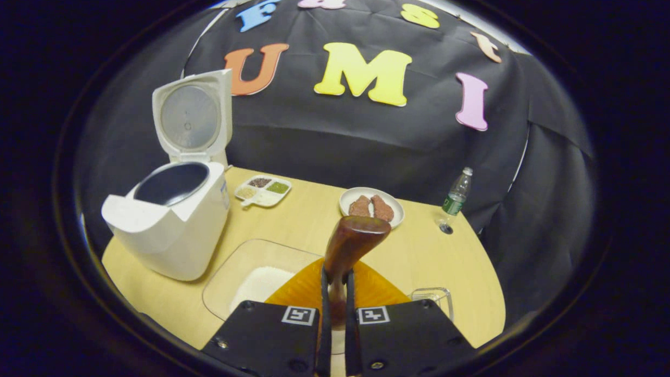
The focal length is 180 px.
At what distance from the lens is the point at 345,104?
0.58 meters

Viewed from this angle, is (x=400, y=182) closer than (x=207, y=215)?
No

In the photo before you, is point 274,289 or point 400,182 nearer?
point 274,289

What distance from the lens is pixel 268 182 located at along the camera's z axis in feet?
1.81

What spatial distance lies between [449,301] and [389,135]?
626 mm

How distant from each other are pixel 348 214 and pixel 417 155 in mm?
412

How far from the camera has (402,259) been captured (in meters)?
0.35

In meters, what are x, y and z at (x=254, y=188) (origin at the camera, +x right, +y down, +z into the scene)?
(-0.252, 0.000, 0.505)

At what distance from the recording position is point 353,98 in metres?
0.57

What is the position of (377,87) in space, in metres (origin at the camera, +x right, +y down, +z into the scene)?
(0.162, -0.433, 0.545)

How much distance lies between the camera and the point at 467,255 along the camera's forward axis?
350mm

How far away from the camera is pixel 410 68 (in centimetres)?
48.8

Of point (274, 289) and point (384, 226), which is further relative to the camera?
point (274, 289)

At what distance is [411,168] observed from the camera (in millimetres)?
659

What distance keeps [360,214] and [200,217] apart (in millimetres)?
388

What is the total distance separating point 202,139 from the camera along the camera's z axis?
0.30 meters

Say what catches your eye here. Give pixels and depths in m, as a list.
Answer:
- table [431,252]: 0.366 m
- wooden spoon [350,243]: 0.088 m
- rice container [242,275]: 0.238 m

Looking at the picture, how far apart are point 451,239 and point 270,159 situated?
737mm
